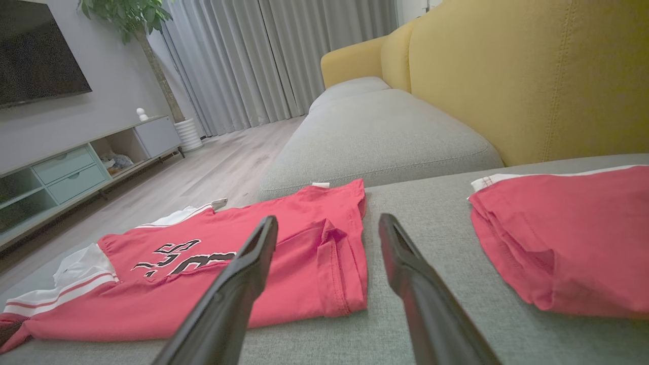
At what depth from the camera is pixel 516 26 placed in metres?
0.428

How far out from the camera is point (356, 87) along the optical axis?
1816mm

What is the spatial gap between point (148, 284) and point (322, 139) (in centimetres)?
54.4

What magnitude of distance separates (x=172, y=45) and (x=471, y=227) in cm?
428.9

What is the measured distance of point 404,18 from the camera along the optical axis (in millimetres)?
2563

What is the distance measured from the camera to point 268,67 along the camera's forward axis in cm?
331.5

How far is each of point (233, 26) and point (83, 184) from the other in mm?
2566

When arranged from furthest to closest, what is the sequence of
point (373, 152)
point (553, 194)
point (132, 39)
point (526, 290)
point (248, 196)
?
point (132, 39) → point (248, 196) → point (373, 152) → point (553, 194) → point (526, 290)

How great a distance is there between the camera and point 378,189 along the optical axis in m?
0.362

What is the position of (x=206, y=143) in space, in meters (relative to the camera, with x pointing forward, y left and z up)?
(3.319, 1.576, 0.789)

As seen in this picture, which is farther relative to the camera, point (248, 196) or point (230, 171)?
point (230, 171)

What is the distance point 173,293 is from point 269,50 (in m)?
3.673

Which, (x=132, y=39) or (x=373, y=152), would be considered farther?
(x=132, y=39)

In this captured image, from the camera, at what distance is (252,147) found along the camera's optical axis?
8.249ft

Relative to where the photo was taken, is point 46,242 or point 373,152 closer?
point 373,152

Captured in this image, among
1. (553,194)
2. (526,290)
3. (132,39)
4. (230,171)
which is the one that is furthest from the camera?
(132,39)

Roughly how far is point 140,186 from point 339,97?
192.5 centimetres

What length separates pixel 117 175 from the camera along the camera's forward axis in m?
2.078

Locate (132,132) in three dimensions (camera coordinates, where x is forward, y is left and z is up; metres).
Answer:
(2.270, 1.784, 0.657)

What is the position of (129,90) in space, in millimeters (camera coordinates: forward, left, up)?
(2639, 2122, 1219)

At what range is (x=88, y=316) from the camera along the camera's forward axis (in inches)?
9.20

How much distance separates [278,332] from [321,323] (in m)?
0.033

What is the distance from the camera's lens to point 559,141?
1.364 ft
